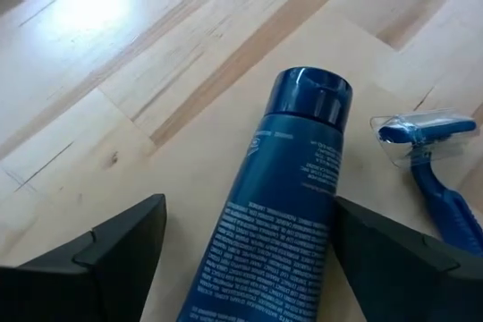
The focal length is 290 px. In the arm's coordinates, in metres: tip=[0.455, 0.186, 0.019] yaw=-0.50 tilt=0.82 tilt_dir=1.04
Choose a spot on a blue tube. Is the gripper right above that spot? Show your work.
Blue tube: at (276, 215)
Where the gripper would land: (246, 213)
Gap right in the picture ≈ 0.006 m
Gap up in the picture ≈ -0.007 m
Picture right, in the arm's axes = (cos(yaw), sin(yaw)) = (cos(-0.50), sin(-0.50)) = (0.878, -0.479)
Picture up, in the arm's axes = (-sin(yaw), cos(yaw)) = (0.479, 0.878)
Move = gap right × picture right + gap up × picture up = 0.006 × (0.878, -0.479) + (-0.007) × (0.479, 0.878) = (0.002, -0.009) m
New position = tip + move = (0.455, 0.186) + (0.002, -0.009) = (0.457, 0.177) m
Length of the move = √(0.002² + (-0.009)²) = 0.009 m
Lined up (within 0.02 m)? 0.009 < 0.02, so yes
